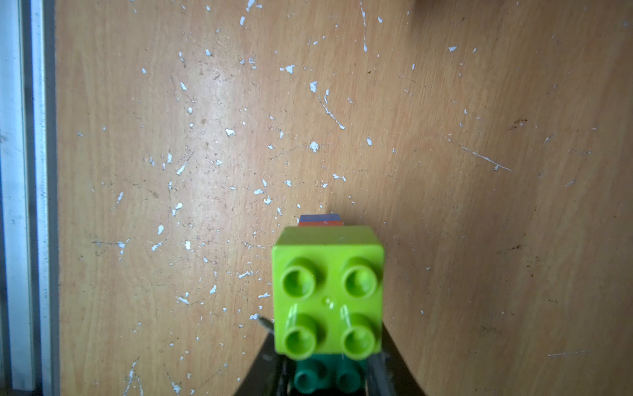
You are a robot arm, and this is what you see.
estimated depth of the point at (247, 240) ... 22.1 cm
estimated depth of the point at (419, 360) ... 24.4 cm
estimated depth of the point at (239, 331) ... 23.5 cm
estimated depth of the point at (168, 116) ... 20.3 cm
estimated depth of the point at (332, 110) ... 20.4 cm
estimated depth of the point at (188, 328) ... 23.4 cm
